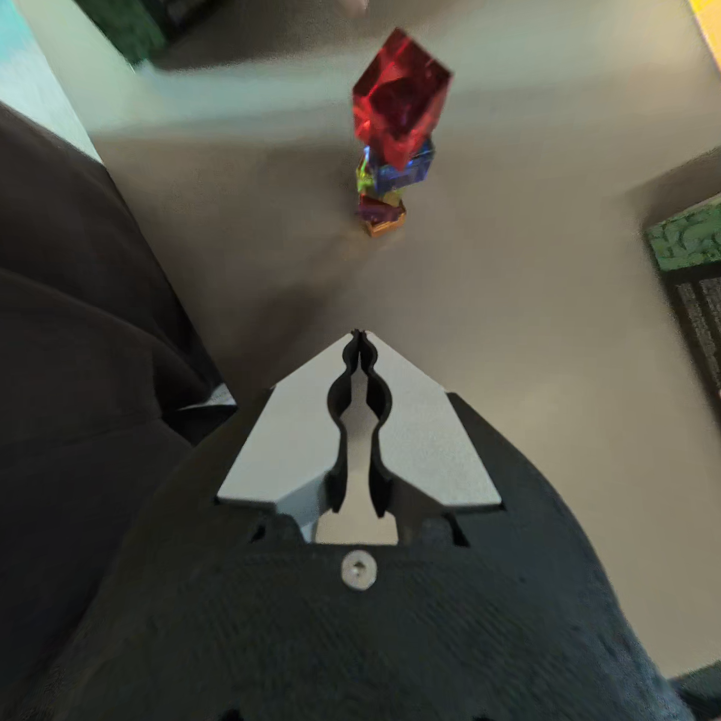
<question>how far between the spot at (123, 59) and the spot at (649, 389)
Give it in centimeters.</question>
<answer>The distance is about 44.9 cm.</answer>
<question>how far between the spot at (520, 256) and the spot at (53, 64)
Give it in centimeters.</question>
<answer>The distance is about 36.4 cm.</answer>
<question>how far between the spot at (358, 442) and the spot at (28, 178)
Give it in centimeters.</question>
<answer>The distance is about 23.7 cm.</answer>
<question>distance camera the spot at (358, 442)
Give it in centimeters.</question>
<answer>Its depth is about 23.7 cm.</answer>
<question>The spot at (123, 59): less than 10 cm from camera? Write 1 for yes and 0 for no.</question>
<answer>0</answer>
